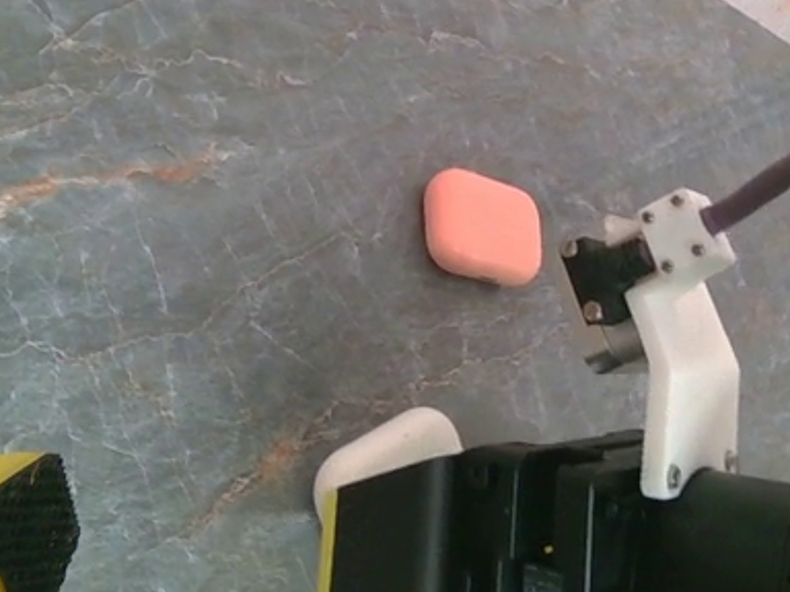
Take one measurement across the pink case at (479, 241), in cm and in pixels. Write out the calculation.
Actual span ≈ 4.4 cm
Edges: (471, 279), (493, 180)
Apparent span = sqrt((493 - 471)^2 + (279 - 180)^2) = 101 px
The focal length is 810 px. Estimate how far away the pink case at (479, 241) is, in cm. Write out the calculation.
Depth = focal length * actual span / apparent span = 810 * 4.4 / 101 = 35.3 cm
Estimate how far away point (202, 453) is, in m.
0.244
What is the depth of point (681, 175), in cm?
50.8
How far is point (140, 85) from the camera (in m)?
0.271
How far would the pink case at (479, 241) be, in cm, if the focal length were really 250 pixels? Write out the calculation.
Depth = focal length * actual span / apparent span = 250 * 4.4 / 101 = 10.9 cm
